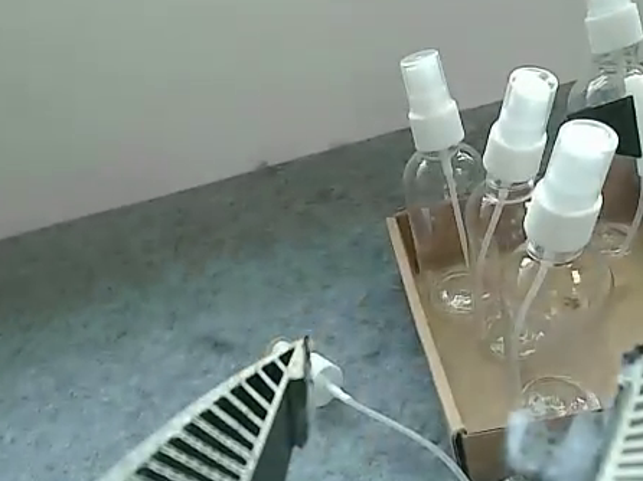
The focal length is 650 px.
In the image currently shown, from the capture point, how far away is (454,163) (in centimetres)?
29.8

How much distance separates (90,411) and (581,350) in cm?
26.2

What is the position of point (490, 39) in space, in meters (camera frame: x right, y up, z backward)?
(0.126, 0.150, -0.489)

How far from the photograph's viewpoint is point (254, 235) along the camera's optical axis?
0.455m

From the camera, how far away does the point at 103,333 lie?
1.349 feet

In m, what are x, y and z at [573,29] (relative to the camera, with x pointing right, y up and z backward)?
(0.189, 0.158, -0.492)

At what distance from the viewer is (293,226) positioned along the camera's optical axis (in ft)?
1.482

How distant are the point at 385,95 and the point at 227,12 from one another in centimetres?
13.3

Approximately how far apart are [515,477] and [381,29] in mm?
331

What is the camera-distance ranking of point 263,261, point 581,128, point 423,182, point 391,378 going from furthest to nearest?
point 263,261 > point 391,378 > point 423,182 > point 581,128

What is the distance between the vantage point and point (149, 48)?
1.522 feet

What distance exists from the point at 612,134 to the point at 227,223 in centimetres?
31.9

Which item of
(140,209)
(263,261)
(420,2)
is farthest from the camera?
(140,209)

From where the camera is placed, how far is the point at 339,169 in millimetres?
495

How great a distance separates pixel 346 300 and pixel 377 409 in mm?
81

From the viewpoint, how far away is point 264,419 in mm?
109

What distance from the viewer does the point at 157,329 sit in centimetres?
40.2

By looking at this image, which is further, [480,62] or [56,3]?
[480,62]

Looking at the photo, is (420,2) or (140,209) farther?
(140,209)

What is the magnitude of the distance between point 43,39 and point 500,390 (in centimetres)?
37.4

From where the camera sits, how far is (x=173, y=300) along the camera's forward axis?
421 millimetres

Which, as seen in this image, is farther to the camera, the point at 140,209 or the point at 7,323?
the point at 140,209

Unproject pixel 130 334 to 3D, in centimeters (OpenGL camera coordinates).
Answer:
(-11.9, -5.9, -40.5)
